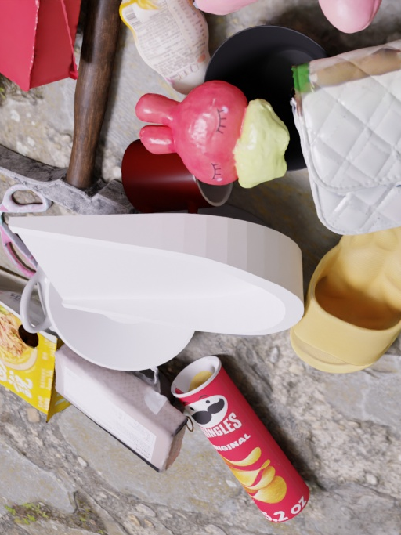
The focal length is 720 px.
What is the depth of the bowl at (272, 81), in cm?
59.9
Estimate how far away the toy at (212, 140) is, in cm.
59.6
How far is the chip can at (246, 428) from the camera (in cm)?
88.8
